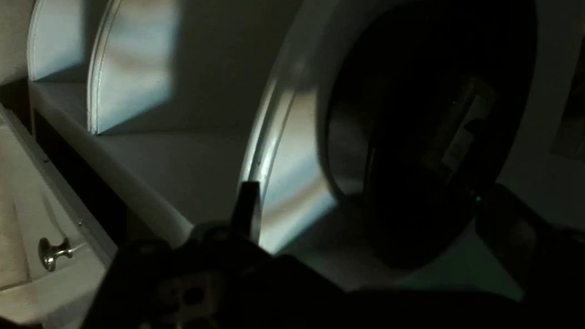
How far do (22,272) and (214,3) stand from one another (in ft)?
2.013

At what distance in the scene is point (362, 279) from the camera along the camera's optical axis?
241mm

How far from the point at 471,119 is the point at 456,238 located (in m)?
0.086

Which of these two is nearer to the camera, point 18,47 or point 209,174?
point 209,174

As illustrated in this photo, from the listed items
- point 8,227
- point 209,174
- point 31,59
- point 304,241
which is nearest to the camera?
point 304,241

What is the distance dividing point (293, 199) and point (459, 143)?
114 millimetres

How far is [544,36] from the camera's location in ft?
1.311

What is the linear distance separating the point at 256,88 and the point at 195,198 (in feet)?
0.752

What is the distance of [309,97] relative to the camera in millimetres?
217

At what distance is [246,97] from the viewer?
19.60 inches

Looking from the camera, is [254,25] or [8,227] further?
[8,227]

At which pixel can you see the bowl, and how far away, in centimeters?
[429, 113], 25.6 centimeters

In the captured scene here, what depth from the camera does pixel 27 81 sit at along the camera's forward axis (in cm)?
63.8

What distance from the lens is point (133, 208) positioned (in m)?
0.345

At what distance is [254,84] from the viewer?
19.66 inches

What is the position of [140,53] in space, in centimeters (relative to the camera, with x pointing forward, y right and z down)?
(40.6, -15.3, -11.2)

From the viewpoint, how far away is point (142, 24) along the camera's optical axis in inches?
15.65

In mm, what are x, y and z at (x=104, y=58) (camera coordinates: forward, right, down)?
(388, -180, -102)
